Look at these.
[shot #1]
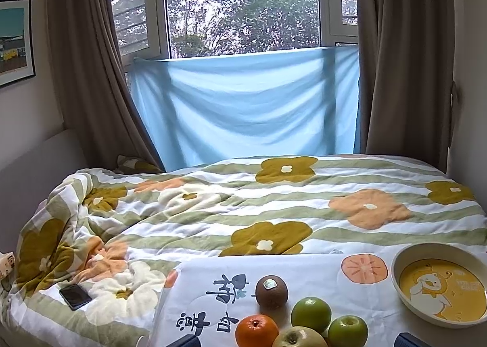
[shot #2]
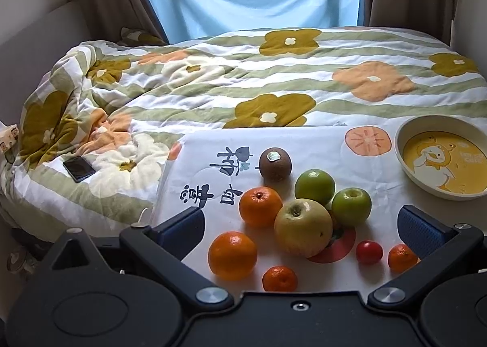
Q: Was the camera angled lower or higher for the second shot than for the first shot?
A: lower
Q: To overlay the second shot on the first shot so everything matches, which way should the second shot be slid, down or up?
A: down
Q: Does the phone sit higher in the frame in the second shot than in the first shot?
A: yes
